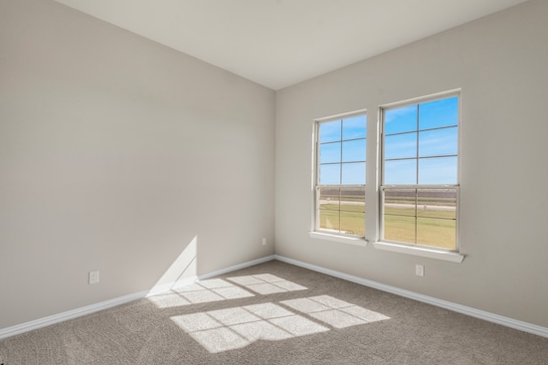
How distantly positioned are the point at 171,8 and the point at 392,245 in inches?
138

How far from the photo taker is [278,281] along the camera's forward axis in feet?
11.8

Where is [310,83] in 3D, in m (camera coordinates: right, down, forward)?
(0.58, -1.55, 4.24)

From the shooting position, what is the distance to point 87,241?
104 inches

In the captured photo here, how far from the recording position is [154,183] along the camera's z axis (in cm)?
317

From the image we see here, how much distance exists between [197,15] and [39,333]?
3.27 meters

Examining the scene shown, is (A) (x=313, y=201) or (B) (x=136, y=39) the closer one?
(B) (x=136, y=39)

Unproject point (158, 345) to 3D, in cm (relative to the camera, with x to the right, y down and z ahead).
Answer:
(-94, 133, 212)

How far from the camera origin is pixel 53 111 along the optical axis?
251 centimetres

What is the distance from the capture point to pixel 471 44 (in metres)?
2.77

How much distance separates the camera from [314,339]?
2.25 meters

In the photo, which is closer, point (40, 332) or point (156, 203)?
point (40, 332)

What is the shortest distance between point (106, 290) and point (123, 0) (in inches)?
113

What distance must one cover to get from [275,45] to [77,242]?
3037 millimetres

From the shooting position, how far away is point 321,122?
4.23 metres

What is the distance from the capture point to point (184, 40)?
10.5 feet

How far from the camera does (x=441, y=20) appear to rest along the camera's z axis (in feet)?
9.12

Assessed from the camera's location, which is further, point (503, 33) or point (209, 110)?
point (209, 110)

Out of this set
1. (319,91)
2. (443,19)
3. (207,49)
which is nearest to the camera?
(443,19)

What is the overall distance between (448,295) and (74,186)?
400 cm

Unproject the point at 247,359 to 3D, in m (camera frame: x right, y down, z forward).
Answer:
(-0.20, 1.35, 1.98)

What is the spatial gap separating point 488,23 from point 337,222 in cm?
277

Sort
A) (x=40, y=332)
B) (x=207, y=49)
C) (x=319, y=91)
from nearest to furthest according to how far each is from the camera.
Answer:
(x=40, y=332) → (x=207, y=49) → (x=319, y=91)
